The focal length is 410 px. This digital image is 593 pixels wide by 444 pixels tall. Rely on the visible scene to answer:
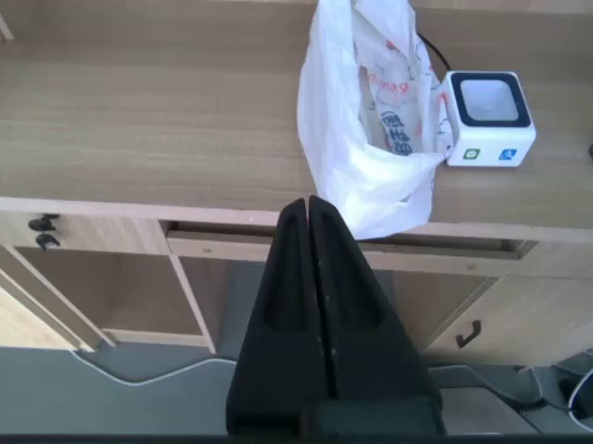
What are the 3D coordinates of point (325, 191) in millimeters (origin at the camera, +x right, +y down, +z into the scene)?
(29, -32, 430)

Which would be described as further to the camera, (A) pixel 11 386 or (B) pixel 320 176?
(A) pixel 11 386

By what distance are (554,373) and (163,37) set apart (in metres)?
1.236

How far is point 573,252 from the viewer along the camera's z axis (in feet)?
1.871

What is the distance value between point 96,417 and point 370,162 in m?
0.978

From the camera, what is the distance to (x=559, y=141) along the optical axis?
1.905 ft

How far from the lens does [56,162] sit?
1.643ft

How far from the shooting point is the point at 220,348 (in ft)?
3.529

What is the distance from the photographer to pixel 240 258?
1.955 ft

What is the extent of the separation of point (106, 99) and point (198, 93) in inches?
5.24

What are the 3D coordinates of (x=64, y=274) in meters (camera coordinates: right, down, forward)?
(-0.477, 0.108, 0.795)

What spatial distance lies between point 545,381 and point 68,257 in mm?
1212

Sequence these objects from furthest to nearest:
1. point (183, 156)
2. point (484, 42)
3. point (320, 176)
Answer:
point (484, 42) → point (183, 156) → point (320, 176)

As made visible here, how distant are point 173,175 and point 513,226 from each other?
414 millimetres

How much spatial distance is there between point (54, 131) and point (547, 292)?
78.5 cm

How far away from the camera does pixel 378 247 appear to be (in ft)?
1.904

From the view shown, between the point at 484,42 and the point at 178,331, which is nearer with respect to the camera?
the point at 484,42

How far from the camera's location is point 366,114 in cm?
58.0

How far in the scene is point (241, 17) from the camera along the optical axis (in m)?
0.722

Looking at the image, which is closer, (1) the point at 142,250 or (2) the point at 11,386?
(1) the point at 142,250

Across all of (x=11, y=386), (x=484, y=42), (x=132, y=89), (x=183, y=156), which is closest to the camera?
(x=183, y=156)

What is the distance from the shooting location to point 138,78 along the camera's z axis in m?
0.606

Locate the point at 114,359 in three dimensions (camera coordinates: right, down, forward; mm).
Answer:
(-492, 371, 1050)
